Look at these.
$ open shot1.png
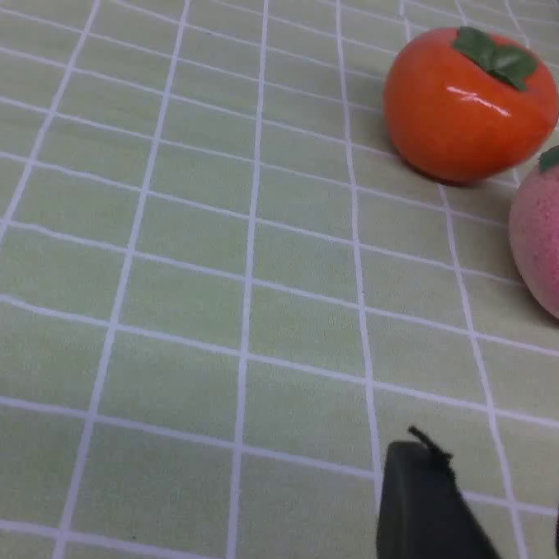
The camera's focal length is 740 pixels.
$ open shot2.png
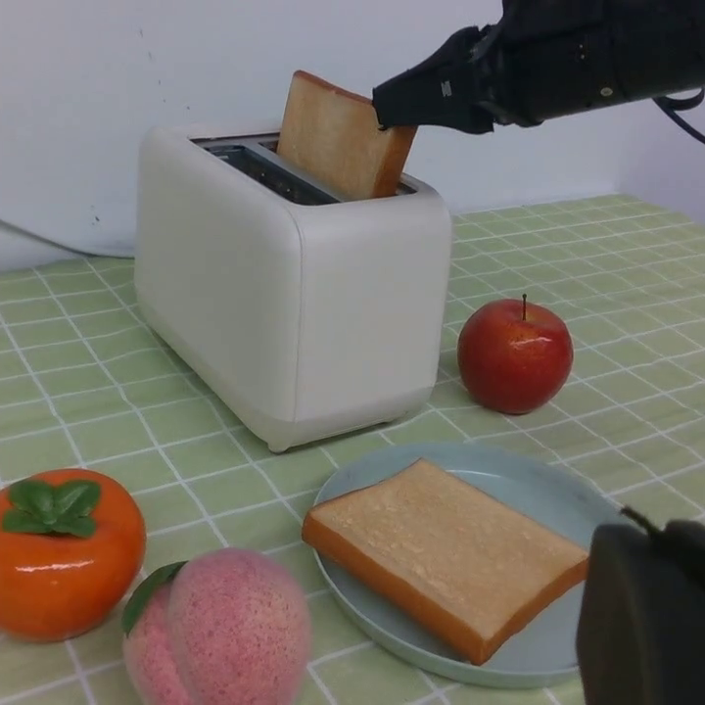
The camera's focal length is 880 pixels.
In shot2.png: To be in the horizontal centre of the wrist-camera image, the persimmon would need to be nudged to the right.
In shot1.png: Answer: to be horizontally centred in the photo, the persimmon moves left.
